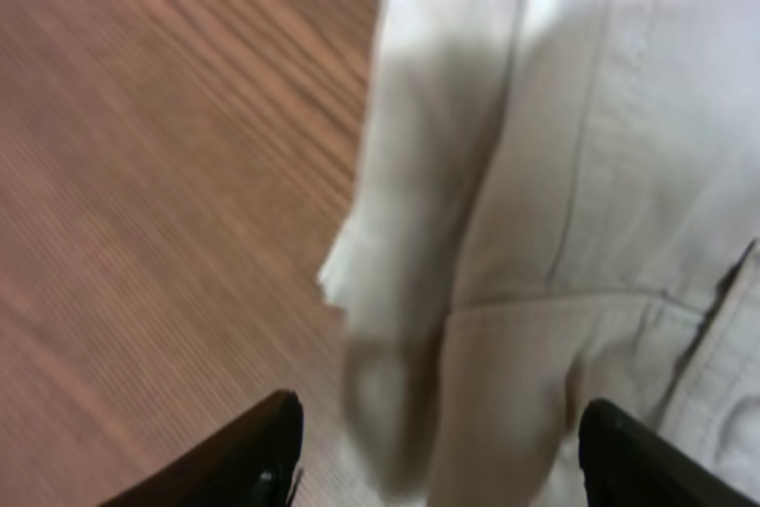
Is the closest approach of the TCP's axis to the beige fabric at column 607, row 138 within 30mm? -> No
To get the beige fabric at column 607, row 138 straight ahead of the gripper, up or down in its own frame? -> up
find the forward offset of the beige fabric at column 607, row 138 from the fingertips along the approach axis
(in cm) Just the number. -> 6.4
